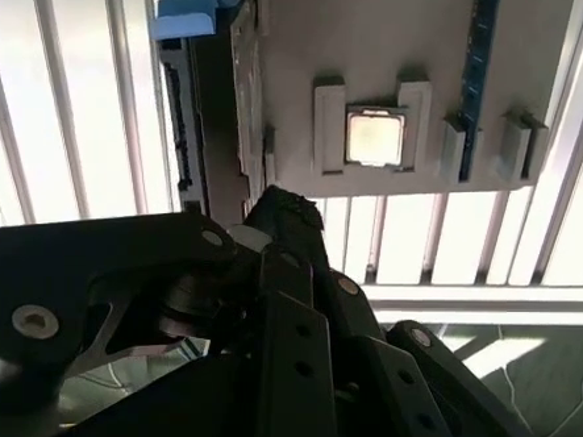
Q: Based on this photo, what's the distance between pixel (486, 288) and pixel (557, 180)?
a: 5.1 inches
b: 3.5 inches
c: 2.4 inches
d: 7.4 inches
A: b
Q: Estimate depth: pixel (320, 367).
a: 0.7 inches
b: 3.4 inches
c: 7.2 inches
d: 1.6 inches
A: b
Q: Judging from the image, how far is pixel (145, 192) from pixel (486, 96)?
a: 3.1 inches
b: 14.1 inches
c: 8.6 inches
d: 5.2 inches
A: c
